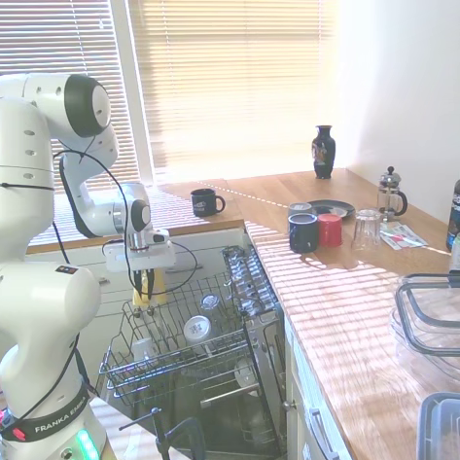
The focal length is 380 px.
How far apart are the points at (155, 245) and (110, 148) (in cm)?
37.6
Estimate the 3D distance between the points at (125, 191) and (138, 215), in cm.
9.4
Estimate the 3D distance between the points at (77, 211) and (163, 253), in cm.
27.5
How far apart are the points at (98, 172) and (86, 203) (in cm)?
14.5
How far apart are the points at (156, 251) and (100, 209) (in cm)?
21.7
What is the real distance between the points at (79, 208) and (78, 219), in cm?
3.6
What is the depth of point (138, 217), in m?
0.97
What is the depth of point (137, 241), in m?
1.07
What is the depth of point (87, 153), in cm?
77.3
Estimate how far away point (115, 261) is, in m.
1.10
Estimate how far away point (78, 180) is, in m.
0.85
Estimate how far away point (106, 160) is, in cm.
80.3
